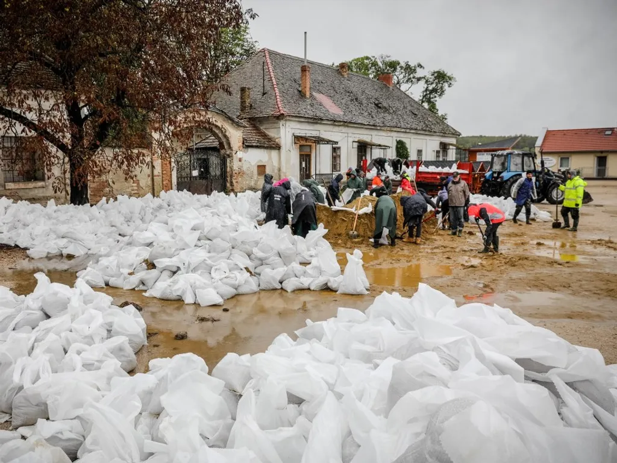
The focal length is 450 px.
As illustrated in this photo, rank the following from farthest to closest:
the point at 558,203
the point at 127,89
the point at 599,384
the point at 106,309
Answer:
the point at 558,203, the point at 127,89, the point at 106,309, the point at 599,384

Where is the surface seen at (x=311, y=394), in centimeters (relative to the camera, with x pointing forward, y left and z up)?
(238, -1, -86)

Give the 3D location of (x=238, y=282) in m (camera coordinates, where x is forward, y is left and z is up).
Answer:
(5.79, 0.90, -0.65)

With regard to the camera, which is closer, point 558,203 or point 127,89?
point 127,89

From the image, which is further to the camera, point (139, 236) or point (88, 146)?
point (88, 146)

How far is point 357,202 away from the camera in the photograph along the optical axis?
32.9 ft

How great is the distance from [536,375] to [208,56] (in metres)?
10.7

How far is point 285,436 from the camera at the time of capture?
2062 mm

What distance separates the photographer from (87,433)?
238 centimetres

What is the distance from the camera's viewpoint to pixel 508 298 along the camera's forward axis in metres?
5.66

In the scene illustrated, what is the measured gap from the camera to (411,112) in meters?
30.7

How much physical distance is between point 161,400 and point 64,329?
1.65 meters

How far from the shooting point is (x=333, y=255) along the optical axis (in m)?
6.23

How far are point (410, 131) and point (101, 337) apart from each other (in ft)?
89.3

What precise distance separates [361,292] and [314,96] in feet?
64.3

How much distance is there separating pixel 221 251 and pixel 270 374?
13.3 feet

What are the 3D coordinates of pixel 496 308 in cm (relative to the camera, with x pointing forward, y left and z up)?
(320, -134, -55)

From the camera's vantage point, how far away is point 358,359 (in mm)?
2779

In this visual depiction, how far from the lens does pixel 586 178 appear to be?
35562mm

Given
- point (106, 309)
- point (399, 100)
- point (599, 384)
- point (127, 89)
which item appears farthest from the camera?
point (399, 100)

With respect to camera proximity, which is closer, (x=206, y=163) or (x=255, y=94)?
(x=206, y=163)

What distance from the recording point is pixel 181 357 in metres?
2.85

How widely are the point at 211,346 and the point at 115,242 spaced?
4667 millimetres
